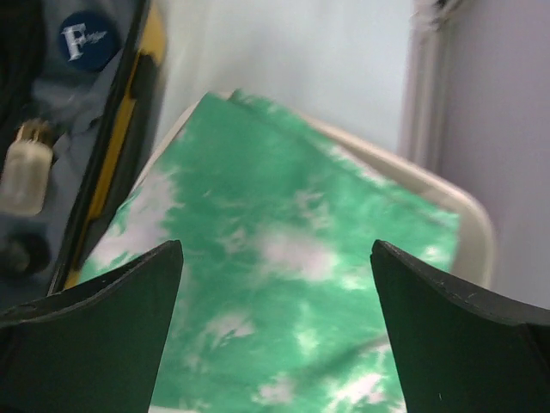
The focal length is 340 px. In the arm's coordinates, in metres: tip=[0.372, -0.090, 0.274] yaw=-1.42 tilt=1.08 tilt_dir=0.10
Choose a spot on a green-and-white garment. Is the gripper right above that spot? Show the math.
Green-and-white garment: pixel (284, 284)
Going straight down, the gripper lands at: (262, 256)
Gap right in the image ≈ 0.018 m
Gap up in the image ≈ -0.023 m
Image right, in the arm's axes = (cos(yaw), sin(yaw)) = (cos(-1.42), sin(-1.42)) = (0.150, -0.989)
Image up, in the arm's axes = (-sin(yaw), cos(yaw)) = (0.989, 0.150)
Move = gap right × image right + gap up × image up = 0.018 × (0.150, -0.989) + (-0.023) × (0.989, 0.150) = (-0.020, -0.021) m
New position = tip + move = (0.372, -0.090) + (-0.020, -0.021) = (0.352, -0.111) m
Distance to move = √((-0.020)² + (-0.021)²) = 0.029 m
Lined up (within 0.02 m)? 0.029 ≥ 0.02, so no
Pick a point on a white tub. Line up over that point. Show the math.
White tub: pixel (468, 215)
Going straight down, the gripper lands at: (262, 256)
Gap right in the image ≈ 0.215 m
Gap up in the image ≈ 0.044 m
Image right, in the arm's axes = (cos(yaw), sin(yaw)) = (cos(-1.42), sin(-1.42)) = (0.150, -0.989)
Image up, in the arm's axes = (-sin(yaw), cos(yaw)) = (0.989, 0.150)
Move = gap right × image right + gap up × image up = 0.215 × (0.150, -0.989) + 0.044 × (0.989, 0.150) = (0.076, -0.206) m
New position = tip + move = (0.372, -0.090) + (0.076, -0.206) = (0.448, -0.296) m
Distance to move = √(0.076² + (-0.206)²) = 0.220 m
Lined up to begin with (within 0.02 m)? 0.220 ≥ 0.02, so no
